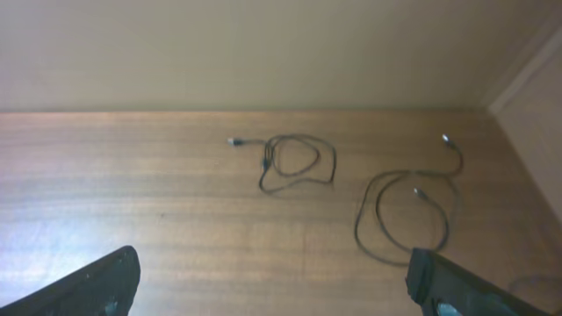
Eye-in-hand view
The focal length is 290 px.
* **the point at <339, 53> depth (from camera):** 579 millimetres
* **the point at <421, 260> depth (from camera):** 90 millimetres
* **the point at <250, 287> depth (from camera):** 462 millimetres
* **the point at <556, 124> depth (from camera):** 542 millimetres
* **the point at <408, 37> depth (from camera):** 550 millimetres
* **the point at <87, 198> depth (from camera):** 548 millimetres
